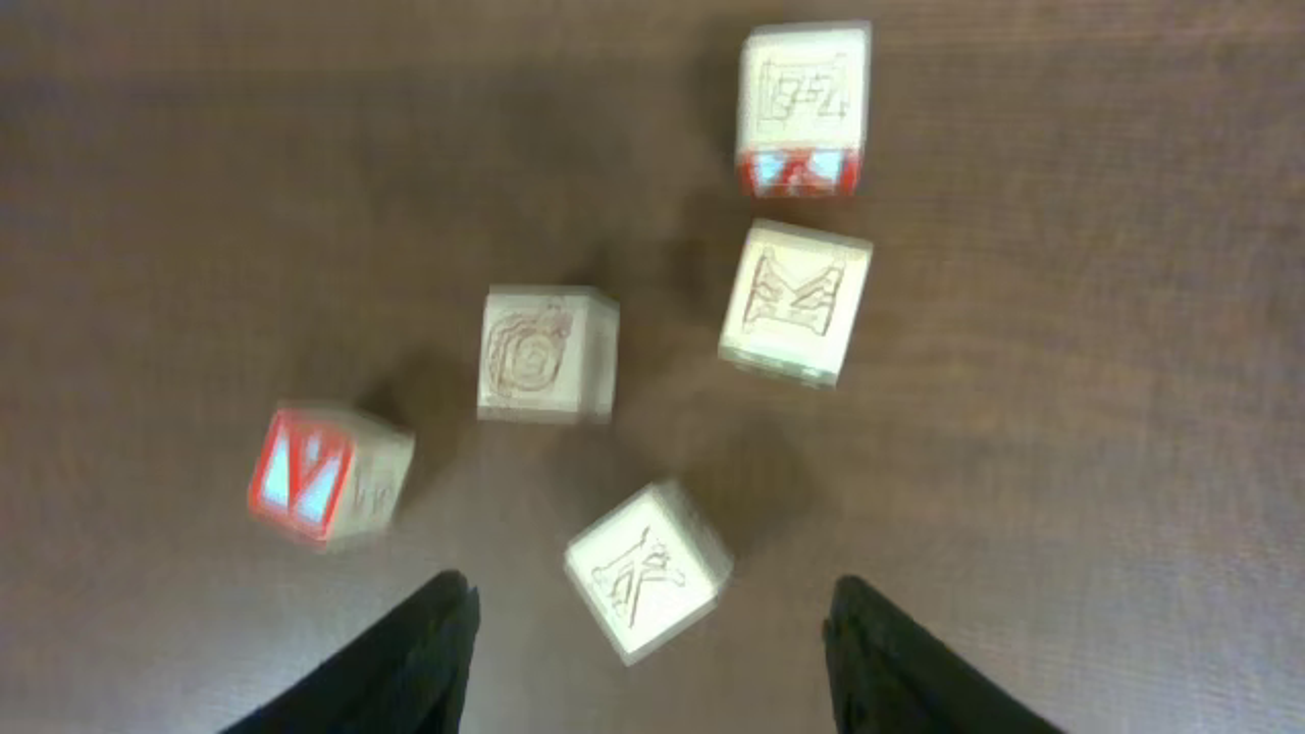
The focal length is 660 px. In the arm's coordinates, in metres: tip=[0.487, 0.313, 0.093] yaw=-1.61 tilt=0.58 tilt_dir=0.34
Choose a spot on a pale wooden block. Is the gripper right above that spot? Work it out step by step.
Pale wooden block: pixel (649, 561)
Where the gripper would land: (729, 523)
Gap right in the image ≈ -0.016 m
Gap up in the image ≈ -0.006 m
Image right, in the arm's axes = (cos(yaw), sin(yaw)) = (cos(-1.61), sin(-1.61)) = (-0.039, -0.999)
Image up, in the arm's axes = (-sin(yaw), cos(yaw)) = (0.999, -0.039)
Move = gap right · image right + gap up · image up = -0.016 · (-0.039, -0.999) + (-0.006) · (0.999, -0.039) = (-0.005, 0.016) m
Goal = tip + move = (0.487, 0.313) + (-0.005, 0.016) = (0.482, 0.329) m
Length of the move = √((-0.005)² + 0.016²) = 0.017 m
Lined up (within 0.02 m)? 0.017 < 0.02, so yes
